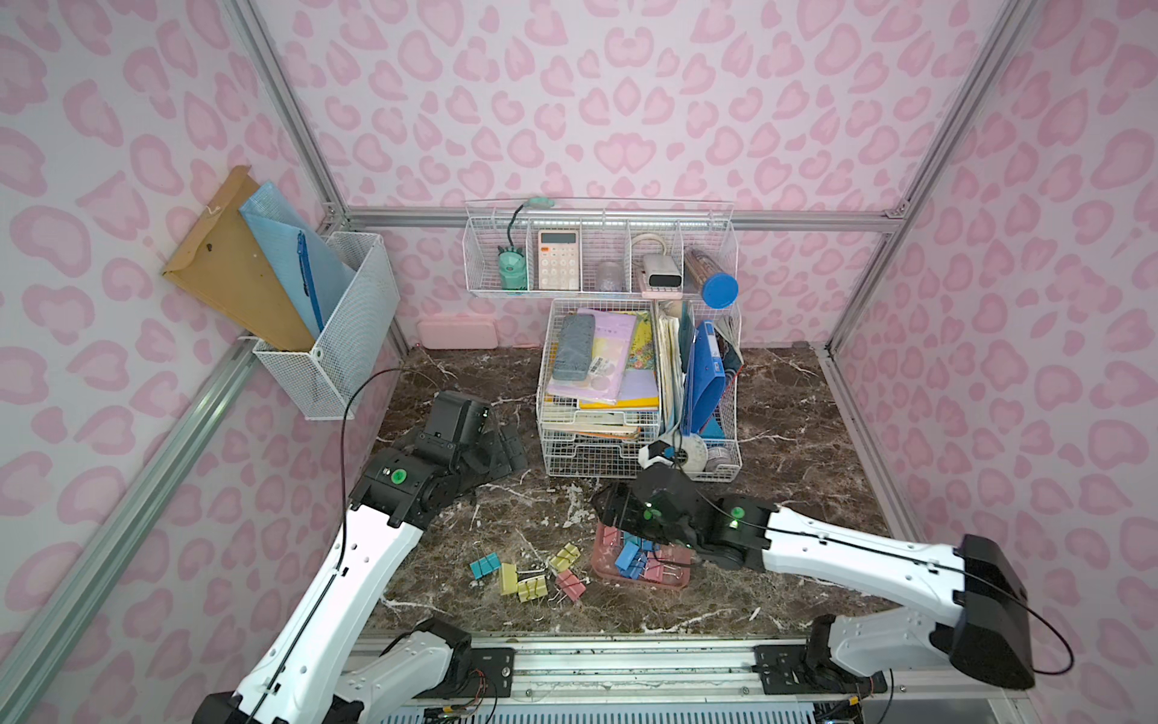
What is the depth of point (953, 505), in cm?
87.6
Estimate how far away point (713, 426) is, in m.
1.044
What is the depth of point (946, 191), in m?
0.871
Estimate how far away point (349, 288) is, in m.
0.792
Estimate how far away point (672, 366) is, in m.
0.885
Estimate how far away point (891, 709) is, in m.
0.694
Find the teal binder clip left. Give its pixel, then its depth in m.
(485, 566), 0.850 m
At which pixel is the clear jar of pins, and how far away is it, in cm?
(716, 457), 94.8 cm
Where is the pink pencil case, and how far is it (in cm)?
(430, 334), 120.3 cm
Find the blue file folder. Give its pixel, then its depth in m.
(705, 372), 0.914 m
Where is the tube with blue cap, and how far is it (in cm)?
(720, 289), 84.8 cm
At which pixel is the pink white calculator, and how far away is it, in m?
(558, 250), 0.961 m
